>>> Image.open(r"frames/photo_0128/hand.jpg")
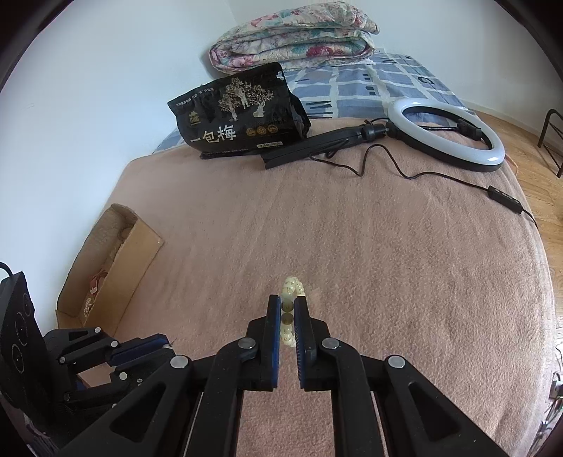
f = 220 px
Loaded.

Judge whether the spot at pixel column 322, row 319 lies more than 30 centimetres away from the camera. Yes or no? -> no
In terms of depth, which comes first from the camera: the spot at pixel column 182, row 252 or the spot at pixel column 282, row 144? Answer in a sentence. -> Weighing the spot at pixel column 182, row 252 against the spot at pixel column 282, row 144 for camera distance, the nearer is the spot at pixel column 182, row 252.
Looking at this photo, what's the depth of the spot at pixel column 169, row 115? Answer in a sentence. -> The spot at pixel column 169, row 115 is at a depth of 65.1 centimetres.
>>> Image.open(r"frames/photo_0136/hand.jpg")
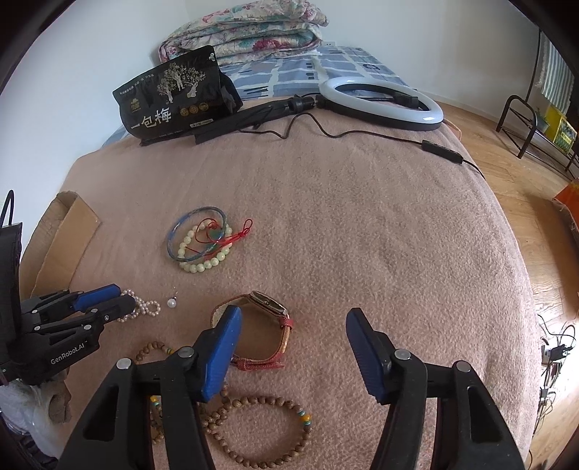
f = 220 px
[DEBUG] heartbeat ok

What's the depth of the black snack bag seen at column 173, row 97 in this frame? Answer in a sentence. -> The black snack bag seen at column 173, row 97 sits 27.2 centimetres from the camera.
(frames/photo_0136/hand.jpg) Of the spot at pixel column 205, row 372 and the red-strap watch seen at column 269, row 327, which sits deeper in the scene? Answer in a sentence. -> Comparing how far the spot at pixel column 205, row 372 and the red-strap watch seen at column 269, row 327 are from the camera, the farther is the red-strap watch seen at column 269, row 327.
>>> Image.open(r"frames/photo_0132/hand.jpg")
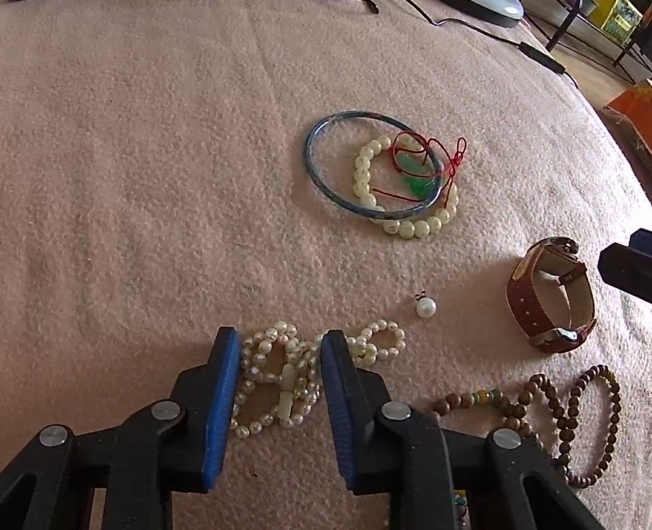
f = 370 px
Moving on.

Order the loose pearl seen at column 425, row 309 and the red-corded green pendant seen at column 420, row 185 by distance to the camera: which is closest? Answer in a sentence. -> In the depth comparison of the loose pearl seen at column 425, row 309 and the red-corded green pendant seen at column 420, row 185, the closer one is the loose pearl.
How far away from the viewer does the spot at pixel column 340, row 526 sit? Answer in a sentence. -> The depth of the spot at pixel column 340, row 526 is 11.0 centimetres.
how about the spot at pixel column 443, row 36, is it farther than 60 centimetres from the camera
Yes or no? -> no
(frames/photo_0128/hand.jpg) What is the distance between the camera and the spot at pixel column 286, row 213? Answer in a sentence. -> The spot at pixel column 286, row 213 is at a depth of 27.2 centimetres.
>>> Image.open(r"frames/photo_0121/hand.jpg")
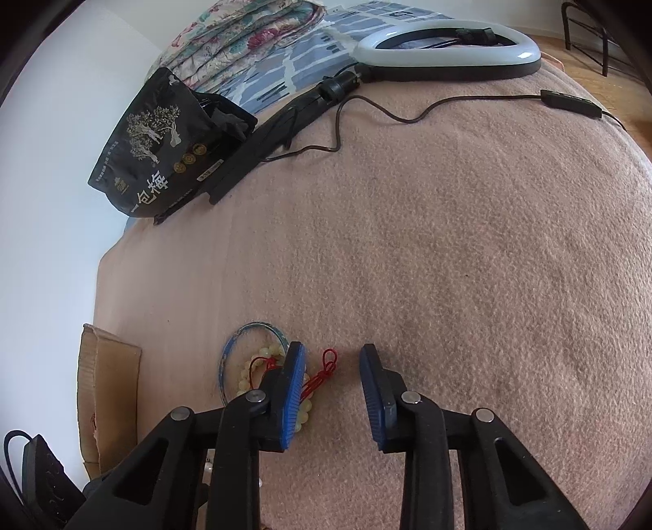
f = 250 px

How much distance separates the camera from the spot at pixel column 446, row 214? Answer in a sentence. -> The spot at pixel column 446, row 214 sits 12.9 centimetres from the camera.
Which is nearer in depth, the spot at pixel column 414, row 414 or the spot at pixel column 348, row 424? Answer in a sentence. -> Between the spot at pixel column 414, row 414 and the spot at pixel column 348, row 424, the one that comes first in depth is the spot at pixel column 414, row 414.
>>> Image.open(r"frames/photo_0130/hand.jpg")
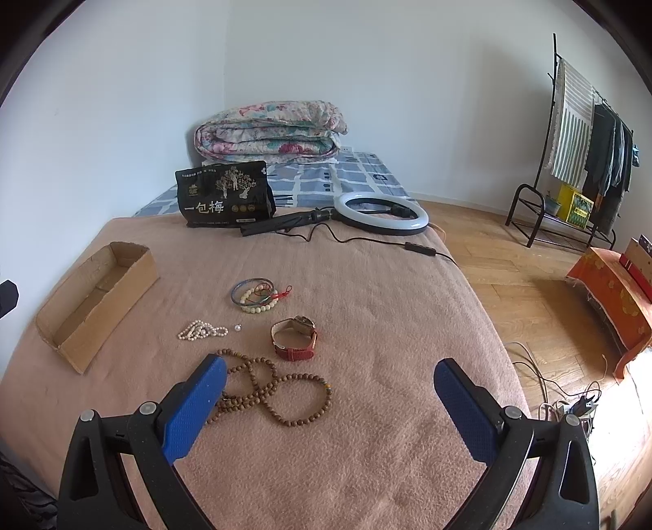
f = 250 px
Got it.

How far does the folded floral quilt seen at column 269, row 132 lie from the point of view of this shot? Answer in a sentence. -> The photo places the folded floral quilt seen at column 269, row 132 at a depth of 101.1 centimetres.
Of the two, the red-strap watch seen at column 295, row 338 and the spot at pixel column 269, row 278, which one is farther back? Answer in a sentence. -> Given the red-strap watch seen at column 295, row 338 and the spot at pixel column 269, row 278, the farther one from the lens is the spot at pixel column 269, row 278.
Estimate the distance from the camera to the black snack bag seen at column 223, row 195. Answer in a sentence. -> The black snack bag seen at column 223, row 195 is at a depth of 51.2 centimetres.
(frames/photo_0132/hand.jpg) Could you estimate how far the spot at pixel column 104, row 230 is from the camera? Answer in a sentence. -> The spot at pixel column 104, row 230 is at a depth of 12.9 centimetres.
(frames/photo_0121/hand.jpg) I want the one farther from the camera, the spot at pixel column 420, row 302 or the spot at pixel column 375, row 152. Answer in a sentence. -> Comparing the spot at pixel column 375, row 152 and the spot at pixel column 420, row 302, the more distant object is the spot at pixel column 375, row 152.
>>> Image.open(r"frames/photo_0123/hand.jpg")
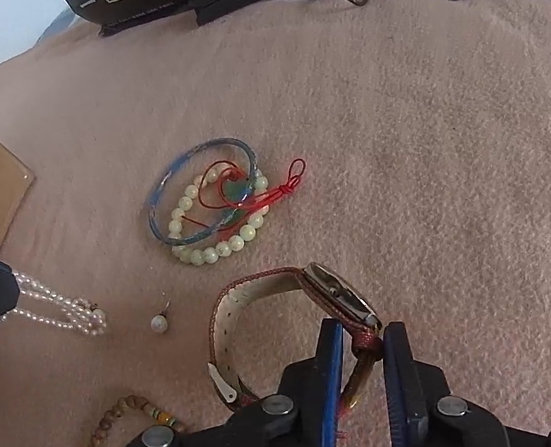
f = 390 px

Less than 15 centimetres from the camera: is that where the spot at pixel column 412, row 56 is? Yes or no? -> no
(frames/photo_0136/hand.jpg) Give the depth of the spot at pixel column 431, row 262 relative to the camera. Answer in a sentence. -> The z-distance from the camera to the spot at pixel column 431, row 262 is 17.5 centimetres.
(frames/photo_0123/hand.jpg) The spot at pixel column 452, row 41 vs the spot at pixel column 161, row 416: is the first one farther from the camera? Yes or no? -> yes
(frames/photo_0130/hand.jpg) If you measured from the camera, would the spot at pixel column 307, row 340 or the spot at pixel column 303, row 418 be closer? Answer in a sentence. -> Out of the spot at pixel column 307, row 340 and the spot at pixel column 303, row 418, closest to the camera is the spot at pixel column 303, row 418.
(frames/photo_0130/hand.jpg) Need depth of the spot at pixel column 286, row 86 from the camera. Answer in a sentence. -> The spot at pixel column 286, row 86 sits 121.0 centimetres from the camera.
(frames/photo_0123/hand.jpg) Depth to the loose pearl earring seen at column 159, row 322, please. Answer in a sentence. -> The camera is separated from the loose pearl earring seen at column 159, row 322 by 18.2 centimetres.
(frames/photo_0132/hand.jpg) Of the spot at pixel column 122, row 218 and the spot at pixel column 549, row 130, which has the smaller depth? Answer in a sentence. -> Depth-wise, of the spot at pixel column 122, row 218 and the spot at pixel column 549, row 130, the nearer is the spot at pixel column 122, row 218.
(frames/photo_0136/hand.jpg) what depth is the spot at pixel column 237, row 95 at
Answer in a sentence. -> Along the camera's viewing axis, the spot at pixel column 237, row 95 is 31.9 centimetres out.
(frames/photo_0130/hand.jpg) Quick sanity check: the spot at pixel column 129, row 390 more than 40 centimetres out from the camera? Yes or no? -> no
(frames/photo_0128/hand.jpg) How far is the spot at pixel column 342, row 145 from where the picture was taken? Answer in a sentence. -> The photo places the spot at pixel column 342, row 145 at a depth of 30.3 centimetres.
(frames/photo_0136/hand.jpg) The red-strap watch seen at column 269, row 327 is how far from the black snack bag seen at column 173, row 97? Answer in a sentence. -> The black snack bag seen at column 173, row 97 and the red-strap watch seen at column 269, row 327 are 38.5 centimetres apart.
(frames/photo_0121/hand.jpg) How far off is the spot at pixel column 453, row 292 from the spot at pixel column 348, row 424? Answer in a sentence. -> The real-world distance between the spot at pixel column 348, row 424 and the spot at pixel column 453, row 292 is approximately 8.5 centimetres.
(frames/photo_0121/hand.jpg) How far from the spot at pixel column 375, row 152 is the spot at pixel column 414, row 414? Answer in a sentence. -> The direct distance between the spot at pixel column 414, row 414 and the spot at pixel column 375, row 152 works out to 17.3 centimetres.
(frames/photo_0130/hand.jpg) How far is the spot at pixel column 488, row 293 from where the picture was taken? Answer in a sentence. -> The spot at pixel column 488, row 293 is at a depth of 92.8 centimetres.
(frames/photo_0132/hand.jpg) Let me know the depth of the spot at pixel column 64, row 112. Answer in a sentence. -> The spot at pixel column 64, row 112 lies at roughly 14.4 centimetres from the camera.
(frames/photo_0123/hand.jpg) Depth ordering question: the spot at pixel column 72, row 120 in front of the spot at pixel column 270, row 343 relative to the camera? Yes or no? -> no
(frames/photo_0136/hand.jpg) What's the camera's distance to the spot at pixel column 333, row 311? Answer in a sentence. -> The camera sees the spot at pixel column 333, row 311 at a depth of 16.5 centimetres.
